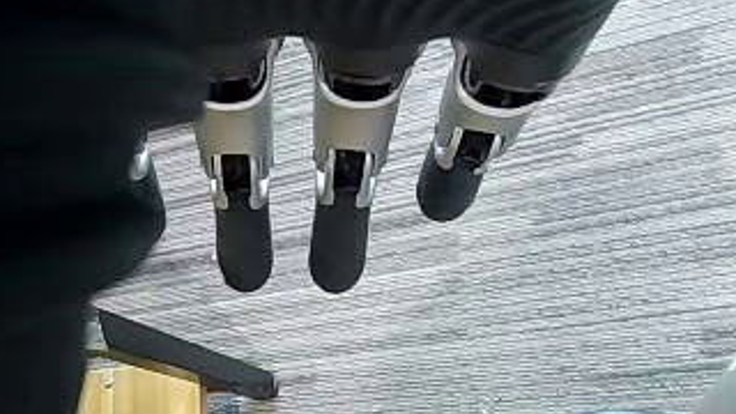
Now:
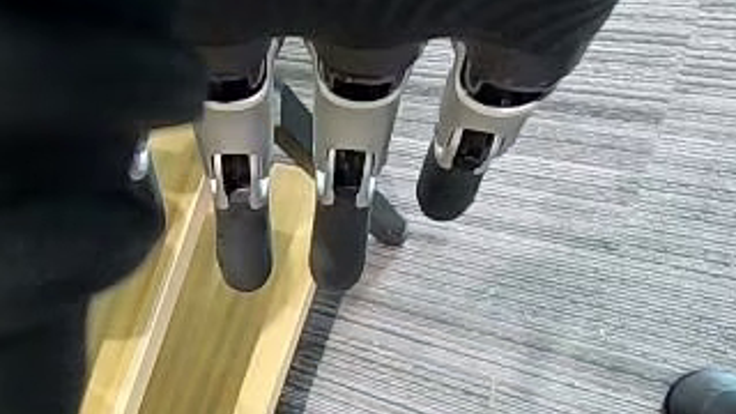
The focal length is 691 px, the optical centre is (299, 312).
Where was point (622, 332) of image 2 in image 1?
[501, 405]
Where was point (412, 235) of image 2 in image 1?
[283, 383]
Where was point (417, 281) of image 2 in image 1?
out of view
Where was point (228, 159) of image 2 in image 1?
on the gripper
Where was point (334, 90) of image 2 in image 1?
on the gripper
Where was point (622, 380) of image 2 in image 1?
out of view
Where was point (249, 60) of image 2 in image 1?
on the gripper
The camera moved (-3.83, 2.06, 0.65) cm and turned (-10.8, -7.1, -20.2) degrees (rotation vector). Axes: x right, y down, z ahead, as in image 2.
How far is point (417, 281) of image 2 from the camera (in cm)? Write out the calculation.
In image 1: out of view, so can't triangulate
Depth ≈ 61.9 cm
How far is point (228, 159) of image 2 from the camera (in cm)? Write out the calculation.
In image 1: it moves with the camera, so can't triangulate
Depth ≈ 13.8 cm
